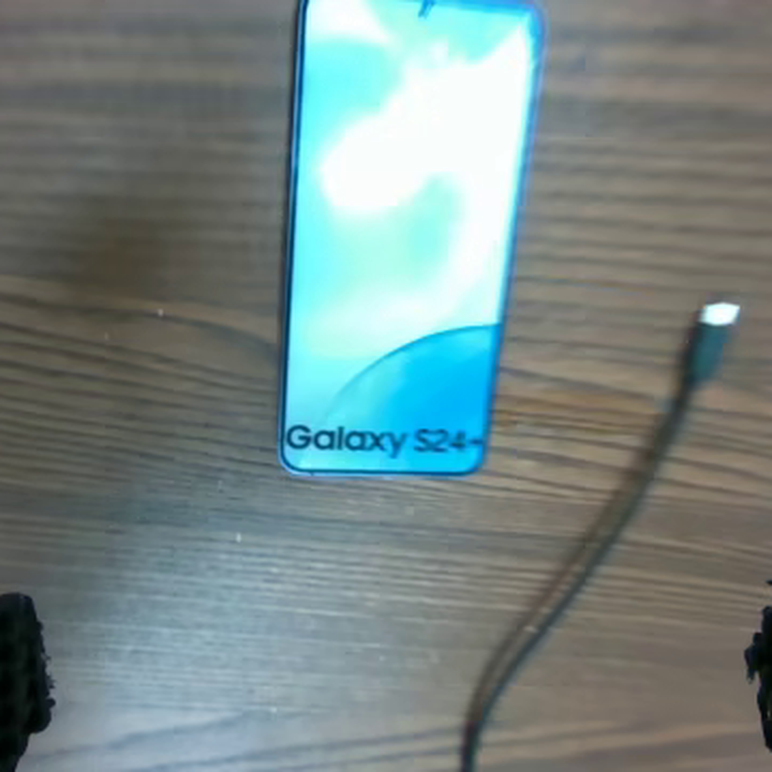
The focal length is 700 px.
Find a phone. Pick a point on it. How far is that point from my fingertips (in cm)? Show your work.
Where the fingertips would meet: pixel (374, 634), depth ≈ 9.5 cm
Phone: pixel (419, 67), depth ≈ 21.3 cm
Ahead = object depth − fingertip depth = 21.3 − 9.5 = 11.8 cm
Right of the fingertips ≈ 1.3 cm
Down from the fingertips ≈ -13.2 cm
Total distance = √(ahead² + right² + down²) = √(11.8² + 1.3² + (-13.2)²) = 17.8 cm
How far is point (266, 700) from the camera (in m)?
0.282
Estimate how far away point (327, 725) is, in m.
0.290
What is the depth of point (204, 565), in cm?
26.0
